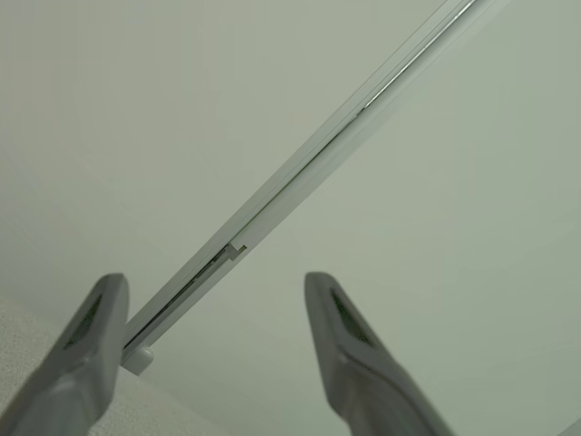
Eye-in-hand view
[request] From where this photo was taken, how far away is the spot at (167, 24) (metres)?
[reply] ~0.608 metres
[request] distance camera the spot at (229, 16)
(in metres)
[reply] ~0.631 metres
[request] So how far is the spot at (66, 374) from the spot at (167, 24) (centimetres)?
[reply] ~62.6 centimetres
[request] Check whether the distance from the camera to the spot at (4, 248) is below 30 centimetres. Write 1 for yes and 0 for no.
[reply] 0
